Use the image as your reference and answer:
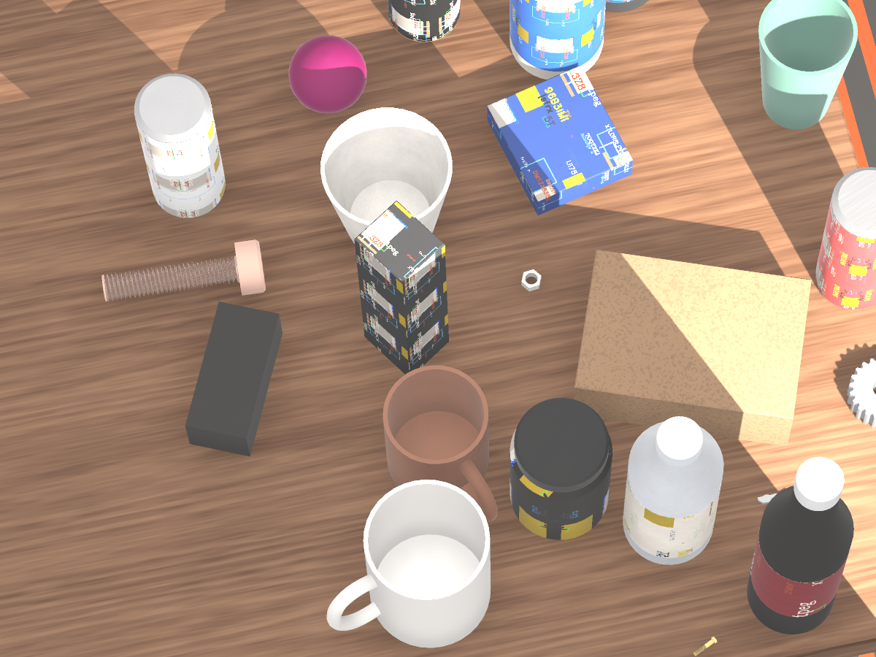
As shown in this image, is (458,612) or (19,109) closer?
(458,612)

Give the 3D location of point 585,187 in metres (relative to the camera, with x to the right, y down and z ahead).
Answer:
(0.106, -0.101, 2.385)

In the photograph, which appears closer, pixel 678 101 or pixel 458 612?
pixel 458 612

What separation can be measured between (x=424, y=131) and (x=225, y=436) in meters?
0.26

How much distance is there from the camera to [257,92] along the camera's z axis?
243.3 centimetres

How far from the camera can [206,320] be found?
2366 millimetres

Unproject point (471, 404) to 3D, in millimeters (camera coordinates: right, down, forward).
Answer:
(23, 53, 2291)

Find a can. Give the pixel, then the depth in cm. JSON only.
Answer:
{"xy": [180, 144], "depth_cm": 228.0}

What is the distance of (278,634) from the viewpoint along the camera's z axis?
89.63 inches

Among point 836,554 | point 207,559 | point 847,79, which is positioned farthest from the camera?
point 847,79

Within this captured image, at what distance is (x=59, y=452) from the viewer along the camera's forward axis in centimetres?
233.0

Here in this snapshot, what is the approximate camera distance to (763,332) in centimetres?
229.5

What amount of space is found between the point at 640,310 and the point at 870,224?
6.86 inches

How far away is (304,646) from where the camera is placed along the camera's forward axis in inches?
89.49

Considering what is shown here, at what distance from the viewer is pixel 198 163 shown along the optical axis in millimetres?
2316

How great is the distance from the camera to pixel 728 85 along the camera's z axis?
7.966 ft

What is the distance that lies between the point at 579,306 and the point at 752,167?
16.7 cm

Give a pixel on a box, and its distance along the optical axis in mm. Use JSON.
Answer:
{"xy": [559, 140], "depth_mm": 2385}

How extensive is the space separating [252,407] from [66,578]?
175 mm
